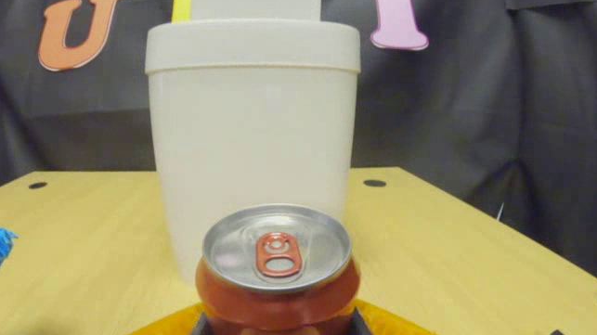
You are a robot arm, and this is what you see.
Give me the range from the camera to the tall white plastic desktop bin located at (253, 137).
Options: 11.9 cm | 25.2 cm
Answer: 25.2 cm
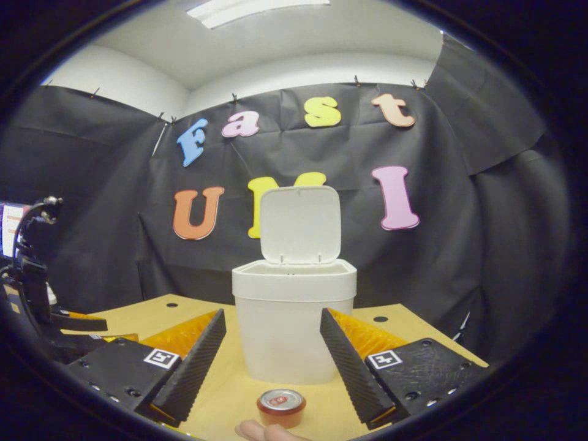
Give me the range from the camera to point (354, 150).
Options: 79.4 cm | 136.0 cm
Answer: 79.4 cm
